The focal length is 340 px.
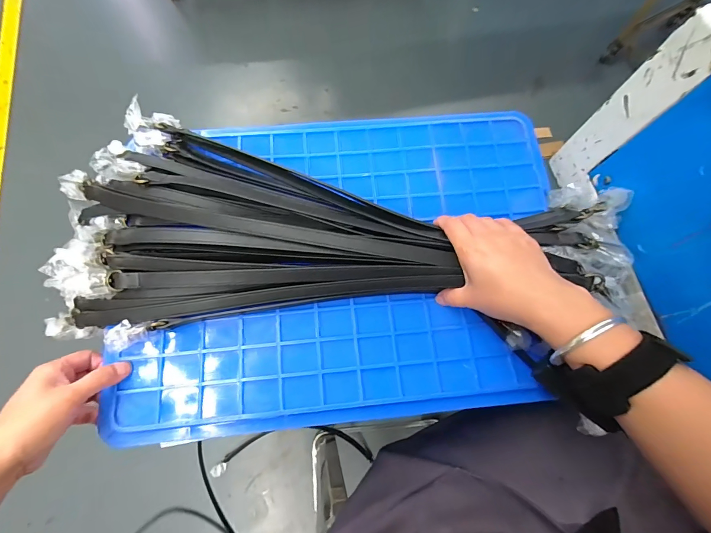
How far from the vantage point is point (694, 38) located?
26.3cm

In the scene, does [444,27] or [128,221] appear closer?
[128,221]

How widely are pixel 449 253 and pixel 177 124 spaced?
0.373 m

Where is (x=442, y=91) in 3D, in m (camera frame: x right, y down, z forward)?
(0.470, -0.946, 1.823)

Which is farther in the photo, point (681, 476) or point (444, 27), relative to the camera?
point (444, 27)

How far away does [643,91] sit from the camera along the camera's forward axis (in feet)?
1.016

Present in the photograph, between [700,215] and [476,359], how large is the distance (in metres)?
0.225

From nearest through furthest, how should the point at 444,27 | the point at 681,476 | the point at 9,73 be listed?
the point at 681,476 → the point at 9,73 → the point at 444,27

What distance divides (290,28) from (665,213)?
1987 mm

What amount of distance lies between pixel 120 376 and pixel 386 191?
1.112ft

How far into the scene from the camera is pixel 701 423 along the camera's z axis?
0.199m

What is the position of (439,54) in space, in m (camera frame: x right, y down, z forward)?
(0.458, -1.155, 1.837)

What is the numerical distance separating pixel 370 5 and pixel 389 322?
2067 mm

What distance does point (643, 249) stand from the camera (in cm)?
33.8

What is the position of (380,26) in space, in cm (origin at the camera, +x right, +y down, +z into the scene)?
(13.8, -131.5, 185.3)

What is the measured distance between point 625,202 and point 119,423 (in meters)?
0.540

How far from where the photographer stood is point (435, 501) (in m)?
0.328

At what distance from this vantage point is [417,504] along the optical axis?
1.096 ft

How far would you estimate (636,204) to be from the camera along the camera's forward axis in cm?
33.5

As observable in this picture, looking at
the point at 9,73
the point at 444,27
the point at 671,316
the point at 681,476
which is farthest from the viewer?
the point at 444,27

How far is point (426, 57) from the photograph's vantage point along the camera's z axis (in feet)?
6.064

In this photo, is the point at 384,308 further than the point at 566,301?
Yes

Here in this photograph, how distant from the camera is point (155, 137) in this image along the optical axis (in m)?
0.390
